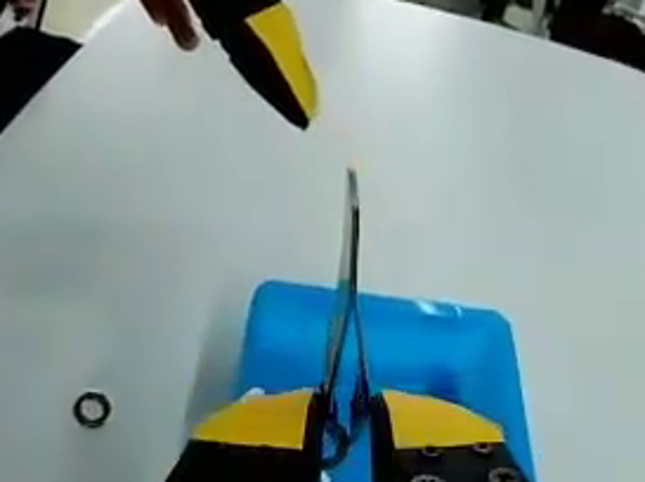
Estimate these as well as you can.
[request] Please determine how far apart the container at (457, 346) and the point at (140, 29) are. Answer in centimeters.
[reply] 44.8 centimeters
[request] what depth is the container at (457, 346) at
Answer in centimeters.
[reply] 24.5 centimeters
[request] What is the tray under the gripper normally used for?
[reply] Holding small items
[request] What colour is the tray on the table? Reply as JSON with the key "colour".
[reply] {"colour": "blue"}
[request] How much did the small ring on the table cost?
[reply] Can't tell from the photo.
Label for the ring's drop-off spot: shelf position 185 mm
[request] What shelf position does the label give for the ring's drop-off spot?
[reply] 185 mm
